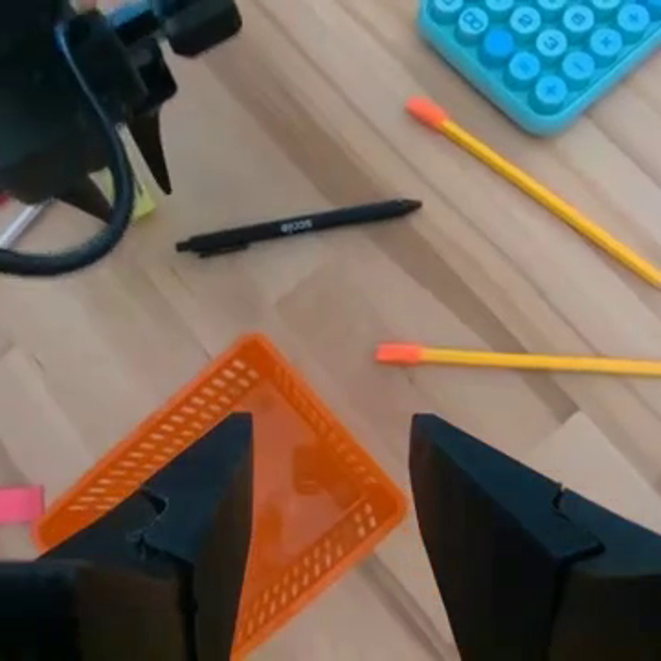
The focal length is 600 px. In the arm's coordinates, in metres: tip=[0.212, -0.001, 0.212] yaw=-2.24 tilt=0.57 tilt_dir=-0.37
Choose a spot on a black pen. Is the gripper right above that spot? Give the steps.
Black pen: pixel (232, 239)
Spot straight below the gripper: (375, 440)
Gap right in the image ~ -0.080 m
Gap up in the image ~ 0.118 m
Image right, in the arm's axes = (cos(yaw), sin(yaw)) = (cos(-2.24), sin(-2.24)) = (-0.620, -0.784)
Image up, in the arm's axes = (-sin(yaw), cos(yaw)) = (0.784, -0.620)
Move = gap right * image right + gap up * image up = -0.080 * (-0.620, -0.784) + 0.118 * (0.784, -0.620) = (0.142, -0.010) m
Goal = tip + move = (0.212, -0.001) + (0.142, -0.010) = (0.354, -0.011) m
Distance to move = sqrt(0.142**2 + (-0.010)**2) = 0.142 m
Lined up (within 0.02 m)? 0.142 >= 0.02, so no
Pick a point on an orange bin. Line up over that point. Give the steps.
Orange bin: pixel (329, 502)
Spot straight below the gripper: (375, 440)
Gap right in the image ~ -0.026 m
Gap up in the image ~ -0.033 m
Image right, in the arm's axes = (cos(yaw), sin(yaw)) = (cos(-2.24), sin(-2.24)) = (-0.620, -0.784)
Image up, in the arm's axes = (-sin(yaw), cos(yaw)) = (0.784, -0.620)
Move = gap right * image right + gap up * image up = -0.026 * (-0.620, -0.784) + (-0.033) * (0.784, -0.620) = (-0.010, 0.041) m
Goal = tip + move = (0.212, -0.001) + (-0.010, 0.041) = (0.202, 0.040) m
Distance to move = sqrt((-0.010)**2 + 0.041**2) = 0.042 m
Lined up before the move (within 0.02 m)? 0.042 >= 0.02, so no
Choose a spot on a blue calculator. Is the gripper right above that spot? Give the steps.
Blue calculator: pixel (546, 52)
Spot straight below the gripper: (375, 440)
Gap right in the image ~ 0.098 m
Gap up in the image ~ 0.206 m
Image right, in the arm's axes = (cos(yaw), sin(yaw)) = (cos(-2.24), sin(-2.24)) = (-0.620, -0.784)
Image up, in the arm's axes = (-sin(yaw), cos(yaw)) = (0.784, -0.620)
Move = gap right * image right + gap up * image up = 0.098 * (-0.620, -0.784) + 0.206 * (0.784, -0.620) = (0.101, -0.205) m
Goal = tip + move = (0.212, -0.001) + (0.101, -0.205) = (0.313, -0.206) m
Distance to move = sqrt(0.101**2 + (-0.205)**2) = 0.229 m
Lined up (within 0.02 m)? 0.229 >= 0.02, so no
